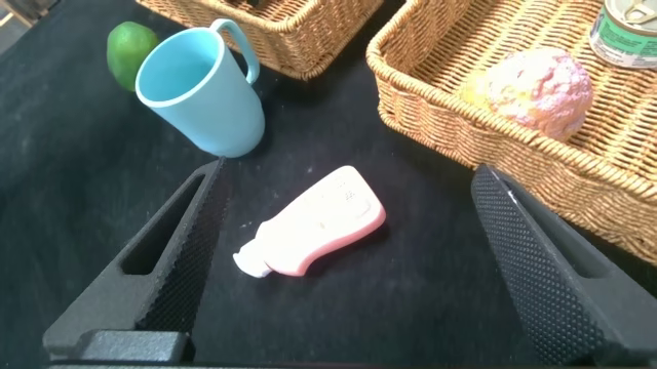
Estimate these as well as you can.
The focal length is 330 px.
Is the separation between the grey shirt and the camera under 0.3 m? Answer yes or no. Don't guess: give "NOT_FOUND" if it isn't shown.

NOT_FOUND

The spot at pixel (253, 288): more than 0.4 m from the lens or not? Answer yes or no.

No.

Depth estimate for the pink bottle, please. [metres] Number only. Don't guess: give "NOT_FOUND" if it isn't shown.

0.243

